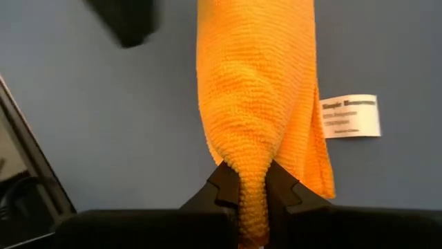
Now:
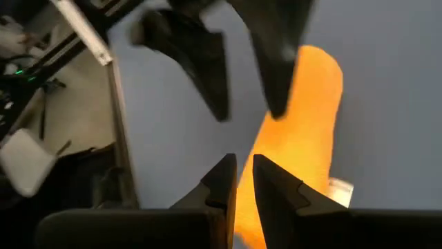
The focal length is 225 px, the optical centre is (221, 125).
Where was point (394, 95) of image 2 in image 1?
out of view
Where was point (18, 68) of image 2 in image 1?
out of view
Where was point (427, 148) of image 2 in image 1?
out of view
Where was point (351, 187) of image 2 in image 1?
[371, 94]
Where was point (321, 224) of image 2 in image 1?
on the gripper
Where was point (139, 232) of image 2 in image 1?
on the gripper
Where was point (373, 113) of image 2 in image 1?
out of view
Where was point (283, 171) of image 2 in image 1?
on the gripper
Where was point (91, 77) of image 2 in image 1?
out of view
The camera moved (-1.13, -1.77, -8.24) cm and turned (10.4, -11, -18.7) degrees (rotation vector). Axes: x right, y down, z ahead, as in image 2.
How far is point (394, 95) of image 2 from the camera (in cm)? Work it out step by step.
Match in image 1: out of view, so can't triangulate
Depth ≈ 18.9 cm
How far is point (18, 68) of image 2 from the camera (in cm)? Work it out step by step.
Match in image 1: out of view, so can't triangulate
Depth ≈ 57.3 cm
